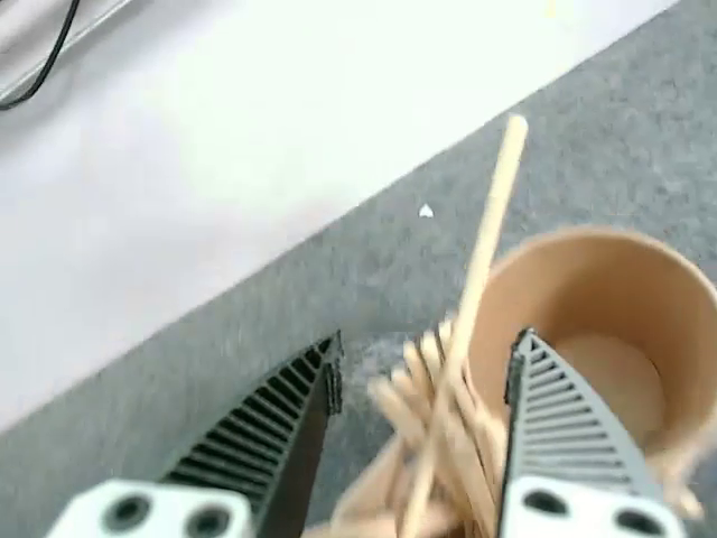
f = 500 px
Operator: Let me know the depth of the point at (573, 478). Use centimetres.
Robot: 7.8 centimetres
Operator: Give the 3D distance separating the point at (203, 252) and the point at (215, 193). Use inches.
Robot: 2.5 inches
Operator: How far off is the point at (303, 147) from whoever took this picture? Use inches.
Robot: 15.1 inches
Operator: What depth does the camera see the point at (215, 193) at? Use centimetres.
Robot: 38.0 centimetres
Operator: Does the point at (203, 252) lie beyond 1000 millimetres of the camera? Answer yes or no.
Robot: no
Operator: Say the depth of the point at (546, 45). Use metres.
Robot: 0.403 metres
